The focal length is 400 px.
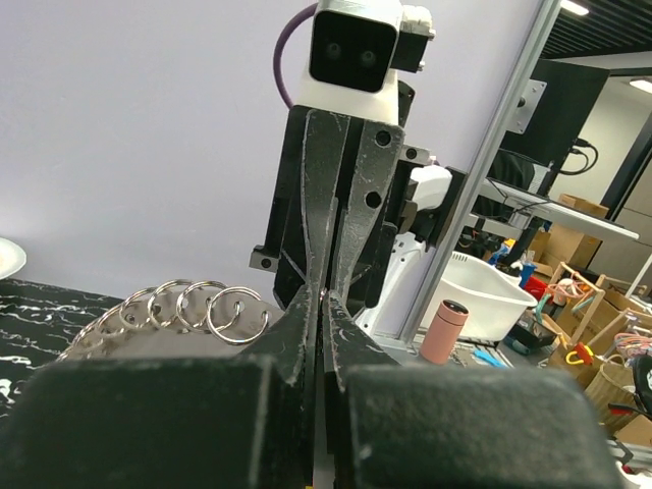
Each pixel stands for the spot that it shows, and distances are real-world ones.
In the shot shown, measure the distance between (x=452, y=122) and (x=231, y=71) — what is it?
42.6cm

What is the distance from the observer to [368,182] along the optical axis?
19.3 cm

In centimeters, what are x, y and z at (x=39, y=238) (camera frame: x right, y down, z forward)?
(-56.0, -1.8, 76.3)

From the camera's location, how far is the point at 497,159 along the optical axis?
93.4 cm

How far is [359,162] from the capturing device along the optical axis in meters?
0.196

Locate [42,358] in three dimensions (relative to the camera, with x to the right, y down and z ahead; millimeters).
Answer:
(-414, 160, 571)

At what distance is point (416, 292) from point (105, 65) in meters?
0.750

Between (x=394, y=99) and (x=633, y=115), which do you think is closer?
(x=394, y=99)

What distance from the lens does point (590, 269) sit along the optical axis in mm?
4285

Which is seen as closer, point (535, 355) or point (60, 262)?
point (60, 262)

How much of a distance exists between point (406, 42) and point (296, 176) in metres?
0.092

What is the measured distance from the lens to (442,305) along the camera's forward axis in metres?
0.863

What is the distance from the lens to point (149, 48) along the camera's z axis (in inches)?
26.10

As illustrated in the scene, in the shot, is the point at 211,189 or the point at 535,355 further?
the point at 535,355

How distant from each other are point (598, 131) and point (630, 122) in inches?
11.32

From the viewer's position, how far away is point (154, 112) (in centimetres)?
70.3

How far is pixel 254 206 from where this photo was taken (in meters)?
0.792

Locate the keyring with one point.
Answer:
(208, 306)
